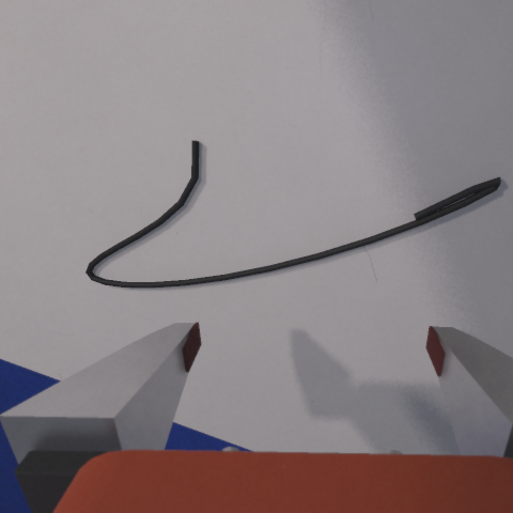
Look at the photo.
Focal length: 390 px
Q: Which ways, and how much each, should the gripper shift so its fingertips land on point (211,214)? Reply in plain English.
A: The end effector reaches point (211,214) with its fingertips after moving 2.2 inches left, 0.9 inches up and 3.0 inches forward.
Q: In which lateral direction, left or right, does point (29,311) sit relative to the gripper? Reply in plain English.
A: Relative to my fingers, point (29,311) is on my left.
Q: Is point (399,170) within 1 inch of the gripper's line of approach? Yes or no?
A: no
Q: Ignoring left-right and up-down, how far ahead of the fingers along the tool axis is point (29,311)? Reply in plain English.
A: Point (29,311) lies ahead of the gripper tips, along the gripper axis, by 4.0 inches.
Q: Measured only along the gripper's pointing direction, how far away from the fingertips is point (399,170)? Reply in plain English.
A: Counting only the direction the gripper points, point (399,170) is ahead of the jaw tips by 2.4 inches.
